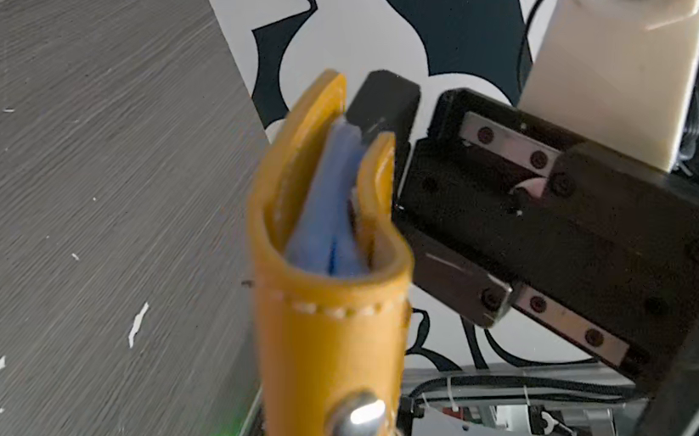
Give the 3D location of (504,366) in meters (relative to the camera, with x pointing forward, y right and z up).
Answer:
(0.841, 0.217, -0.193)

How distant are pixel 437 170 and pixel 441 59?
456 millimetres

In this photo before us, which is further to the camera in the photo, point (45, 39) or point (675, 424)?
point (45, 39)

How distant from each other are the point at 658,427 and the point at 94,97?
39.9 centimetres

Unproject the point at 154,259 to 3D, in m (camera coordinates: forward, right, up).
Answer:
(0.449, -0.157, -0.030)

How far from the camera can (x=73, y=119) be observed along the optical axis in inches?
15.35

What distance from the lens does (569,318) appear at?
17.4cm

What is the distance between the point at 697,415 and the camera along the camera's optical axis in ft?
0.459

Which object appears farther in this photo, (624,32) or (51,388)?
(51,388)

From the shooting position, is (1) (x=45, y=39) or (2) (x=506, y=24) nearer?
(1) (x=45, y=39)

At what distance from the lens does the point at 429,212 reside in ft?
0.640

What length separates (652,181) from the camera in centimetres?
15.2

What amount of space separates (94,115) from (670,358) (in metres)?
0.386

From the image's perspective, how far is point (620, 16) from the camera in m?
0.143

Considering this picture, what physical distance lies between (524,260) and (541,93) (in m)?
0.048

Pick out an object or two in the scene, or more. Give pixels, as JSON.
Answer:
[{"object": "wallet", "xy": [328, 362]}]

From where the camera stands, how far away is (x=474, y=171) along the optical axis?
190mm

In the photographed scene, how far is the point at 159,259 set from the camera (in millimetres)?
454
